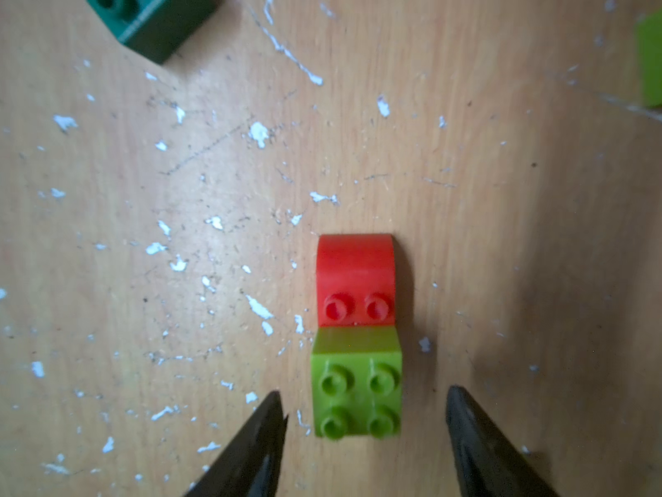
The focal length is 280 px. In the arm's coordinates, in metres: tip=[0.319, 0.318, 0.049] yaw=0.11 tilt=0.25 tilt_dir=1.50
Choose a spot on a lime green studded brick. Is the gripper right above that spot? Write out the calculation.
Lime green studded brick: at (356, 356)
Where the gripper would land: (361, 401)
Offset right in the picture ≈ -0.001 m
Offset up in the picture ≈ 0.016 m
Picture right, in the arm's axes = (cos(yaw), sin(yaw)) = (cos(0.11), sin(0.11)) = (0.994, 0.110)
Picture up, in the arm's axes = (-sin(yaw), cos(yaw)) = (-0.110, 0.994)
Move = offset right × picture right + offset up × picture up = -0.001 × (0.994, 0.110) + 0.016 × (-0.110, 0.994) = (-0.003, 0.016) m
Goal = tip + move = (0.319, 0.318) + (-0.003, 0.016) = (0.316, 0.334) m
Length of the move = √((-0.003)² + 0.016²) = 0.016 m
Lined up (within 0.02 m)? 0.016 < 0.02, so yes
